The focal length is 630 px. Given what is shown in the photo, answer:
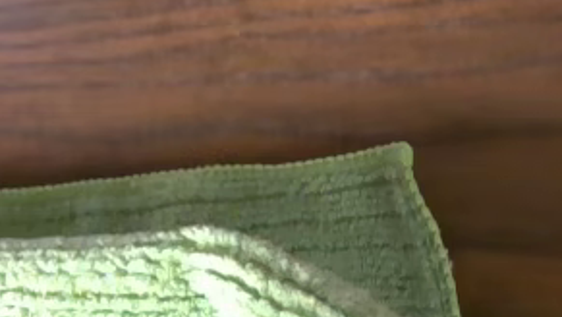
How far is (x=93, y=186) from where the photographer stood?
19.0 centimetres

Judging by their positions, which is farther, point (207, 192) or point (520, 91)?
point (207, 192)

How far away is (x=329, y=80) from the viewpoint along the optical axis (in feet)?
0.548

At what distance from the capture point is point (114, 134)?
0.194m

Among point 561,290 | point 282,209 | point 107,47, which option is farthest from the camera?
point 107,47

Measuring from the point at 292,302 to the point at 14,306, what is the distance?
0.241 ft

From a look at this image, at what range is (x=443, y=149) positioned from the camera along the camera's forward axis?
15.0 centimetres

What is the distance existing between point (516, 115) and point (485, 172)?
16mm

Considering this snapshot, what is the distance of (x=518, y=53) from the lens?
14.7 centimetres

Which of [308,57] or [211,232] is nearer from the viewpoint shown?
[211,232]

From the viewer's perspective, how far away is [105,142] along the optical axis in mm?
194

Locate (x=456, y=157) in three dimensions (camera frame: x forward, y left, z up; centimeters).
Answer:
(14.9, -4.3, 0.0)

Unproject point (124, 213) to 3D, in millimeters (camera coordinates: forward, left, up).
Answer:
(182, 43, -16)

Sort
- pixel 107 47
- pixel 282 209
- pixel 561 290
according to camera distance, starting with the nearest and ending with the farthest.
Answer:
pixel 561 290 < pixel 282 209 < pixel 107 47

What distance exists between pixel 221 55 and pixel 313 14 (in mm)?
29

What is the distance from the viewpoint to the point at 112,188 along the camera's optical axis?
0.187m

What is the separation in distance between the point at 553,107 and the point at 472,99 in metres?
0.019

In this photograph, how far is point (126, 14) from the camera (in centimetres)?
20.0

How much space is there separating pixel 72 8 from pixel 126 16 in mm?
22

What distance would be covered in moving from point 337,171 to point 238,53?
0.156ft

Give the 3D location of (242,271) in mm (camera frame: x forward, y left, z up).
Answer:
(132, 8, -24)

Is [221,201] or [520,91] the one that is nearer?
[520,91]

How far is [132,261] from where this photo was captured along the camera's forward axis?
145mm
